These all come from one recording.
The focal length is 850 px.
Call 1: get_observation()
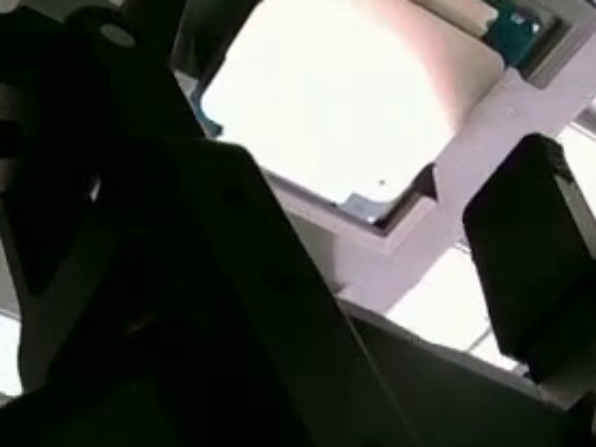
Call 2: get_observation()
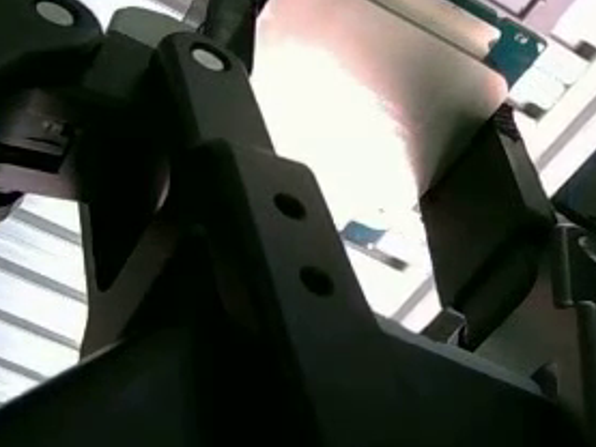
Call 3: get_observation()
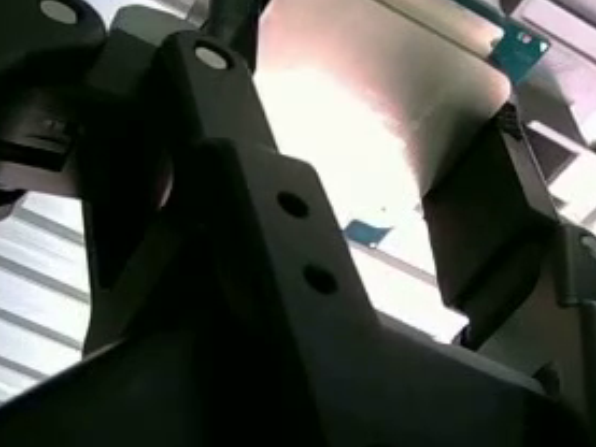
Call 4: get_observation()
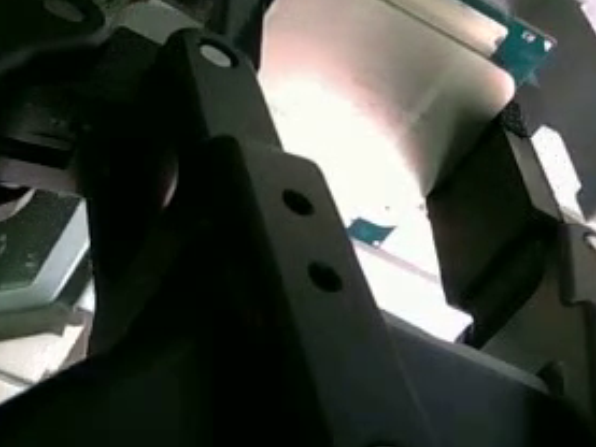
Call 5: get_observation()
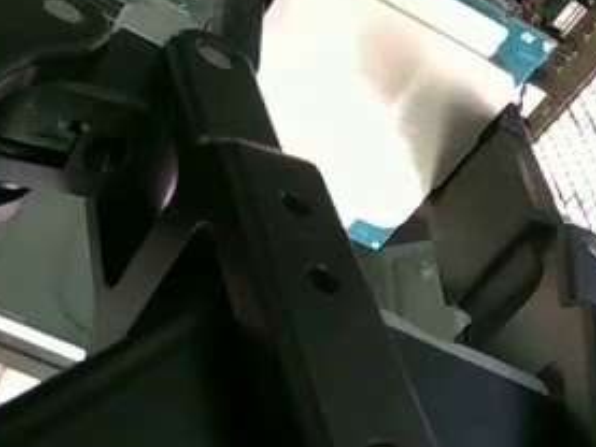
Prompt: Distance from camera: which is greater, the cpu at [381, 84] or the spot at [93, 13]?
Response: the cpu at [381, 84]

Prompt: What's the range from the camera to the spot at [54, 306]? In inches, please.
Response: 10.9 in

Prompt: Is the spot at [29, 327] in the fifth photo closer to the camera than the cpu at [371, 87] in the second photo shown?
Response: no

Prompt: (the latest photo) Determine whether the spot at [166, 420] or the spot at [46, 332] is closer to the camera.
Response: the spot at [166, 420]

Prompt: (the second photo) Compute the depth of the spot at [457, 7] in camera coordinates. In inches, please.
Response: 6.1 in

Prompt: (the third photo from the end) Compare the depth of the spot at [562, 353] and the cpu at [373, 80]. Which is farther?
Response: the cpu at [373, 80]

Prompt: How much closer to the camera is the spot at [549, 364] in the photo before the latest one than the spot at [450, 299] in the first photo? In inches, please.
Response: 4.4 in

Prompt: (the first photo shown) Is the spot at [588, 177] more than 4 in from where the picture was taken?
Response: yes

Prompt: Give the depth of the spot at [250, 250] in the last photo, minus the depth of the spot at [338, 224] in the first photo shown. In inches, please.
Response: -3.5 in

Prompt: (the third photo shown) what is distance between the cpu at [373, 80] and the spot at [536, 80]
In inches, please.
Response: 11.1 in

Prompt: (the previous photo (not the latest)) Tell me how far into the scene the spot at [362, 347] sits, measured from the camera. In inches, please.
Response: 3.0 in

